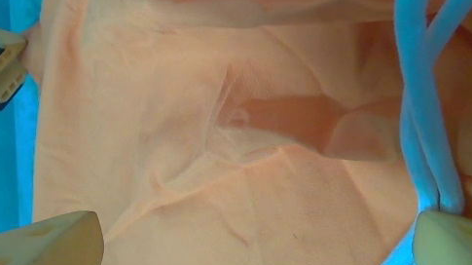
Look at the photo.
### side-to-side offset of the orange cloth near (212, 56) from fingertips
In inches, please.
0.8 in to the left

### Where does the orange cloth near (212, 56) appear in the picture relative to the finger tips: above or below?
above

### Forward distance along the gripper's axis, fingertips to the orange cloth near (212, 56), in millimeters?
87 mm

